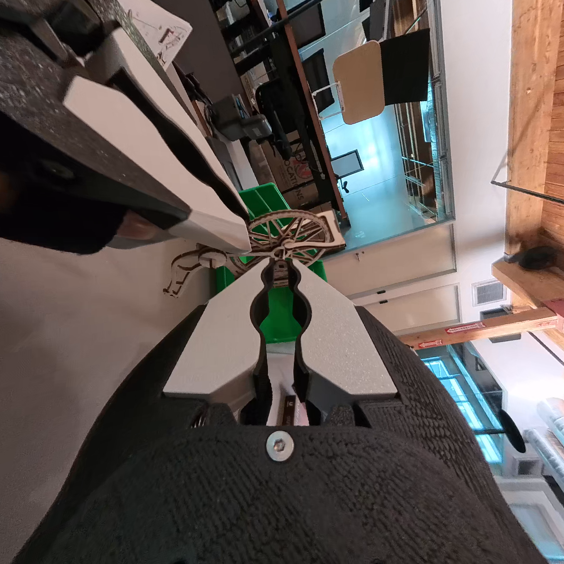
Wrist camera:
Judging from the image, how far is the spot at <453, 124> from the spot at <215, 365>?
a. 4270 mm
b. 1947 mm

a

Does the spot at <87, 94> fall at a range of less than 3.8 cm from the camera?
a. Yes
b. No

b

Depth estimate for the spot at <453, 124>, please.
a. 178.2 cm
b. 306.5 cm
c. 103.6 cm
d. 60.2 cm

b

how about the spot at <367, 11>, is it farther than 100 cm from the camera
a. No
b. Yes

b

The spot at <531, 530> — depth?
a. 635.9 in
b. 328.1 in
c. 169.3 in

c

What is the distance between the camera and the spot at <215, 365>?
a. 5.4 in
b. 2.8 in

b

